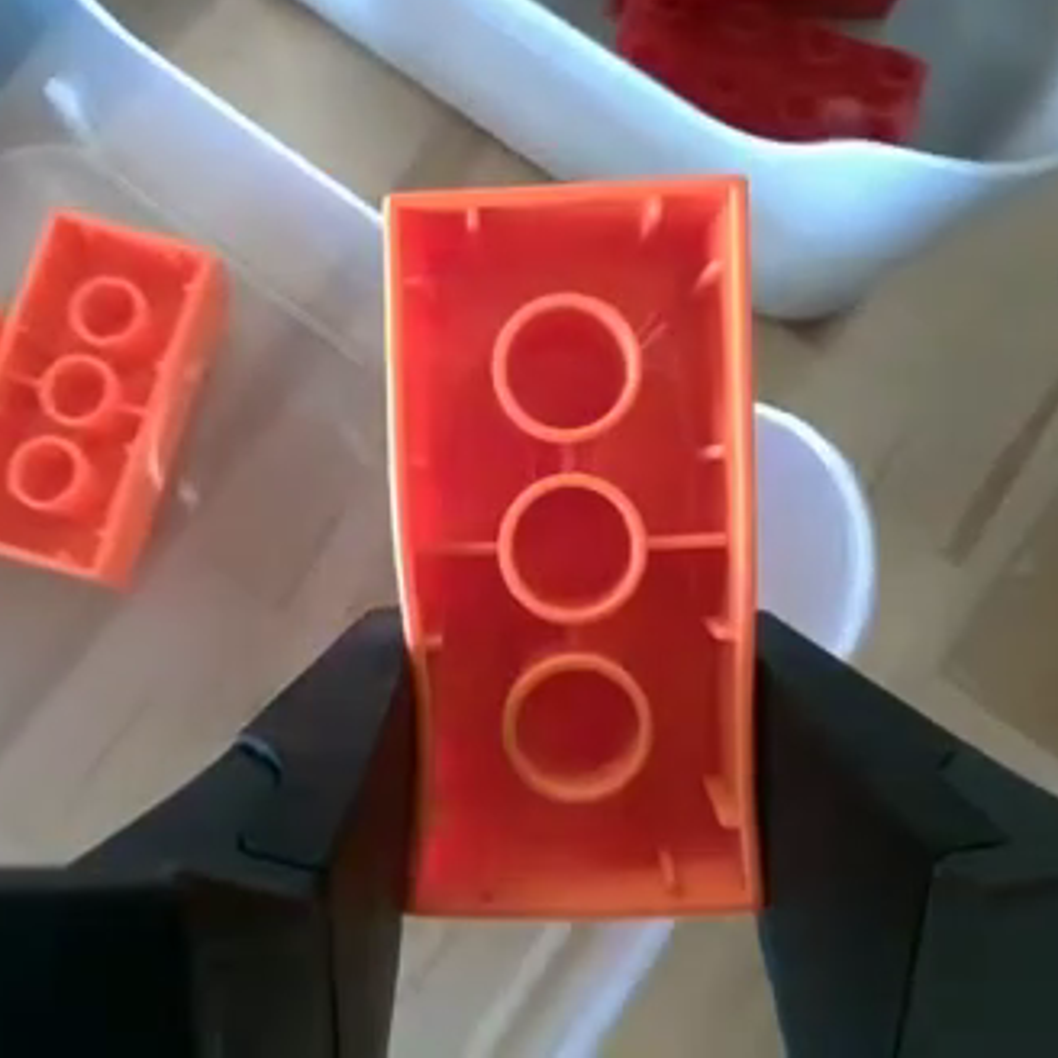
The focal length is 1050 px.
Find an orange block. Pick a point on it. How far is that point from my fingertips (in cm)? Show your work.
Where the fingertips would meet: pixel (571, 670), depth ≈ 11.0 cm
Orange block: pixel (566, 588), depth ≈ 9.7 cm
Forward = object depth - fingertip depth = 9.7 - 11.0 = -1.3 cm
Right of the fingertips ≈ -0.2 cm
Down from the fingertips ≈ -1.0 cm
Total distance = sqrt(forward^2 + right^2 + down^2) = sqrt((-1.3)^2 + (-0.2)^2 + (-1.0)^2) = 1.7 cm
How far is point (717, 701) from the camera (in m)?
0.095
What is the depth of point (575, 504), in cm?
9.7
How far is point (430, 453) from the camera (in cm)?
9.8
